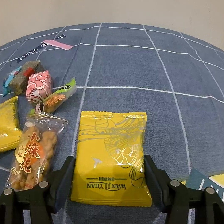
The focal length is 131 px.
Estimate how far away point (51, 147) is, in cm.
11.9
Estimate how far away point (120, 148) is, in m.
0.113
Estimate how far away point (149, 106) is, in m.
0.155
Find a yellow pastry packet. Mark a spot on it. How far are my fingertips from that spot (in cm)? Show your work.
Where the fingertips would meet: pixel (109, 161), depth ≈ 12.9 cm
Yellow pastry packet: pixel (111, 157), depth ≈ 10.8 cm
Forward = object depth - fingertip depth = 10.8 - 12.9 = -2.1 cm
Right of the fingertips ≈ 0.1 cm
Down from the fingertips ≈ -0.9 cm
Distance = √(forward² + right² + down²) = √((-2.1)² + 0.1² + (-0.9)²) = 2.3 cm
